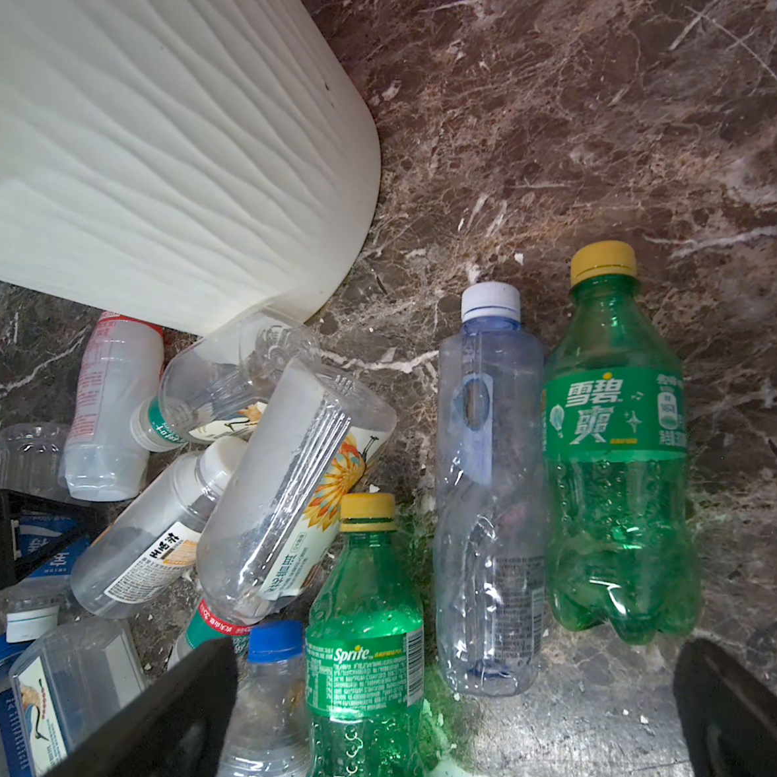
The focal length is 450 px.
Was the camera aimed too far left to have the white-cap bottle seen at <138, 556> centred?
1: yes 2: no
2

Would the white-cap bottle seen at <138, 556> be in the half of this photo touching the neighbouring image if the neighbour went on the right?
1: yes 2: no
2

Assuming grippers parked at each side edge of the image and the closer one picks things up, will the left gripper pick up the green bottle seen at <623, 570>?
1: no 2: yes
1

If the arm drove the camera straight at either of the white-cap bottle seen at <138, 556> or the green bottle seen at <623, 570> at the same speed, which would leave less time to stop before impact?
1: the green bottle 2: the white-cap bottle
1

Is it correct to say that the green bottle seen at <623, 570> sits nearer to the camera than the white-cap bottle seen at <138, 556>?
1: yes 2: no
1

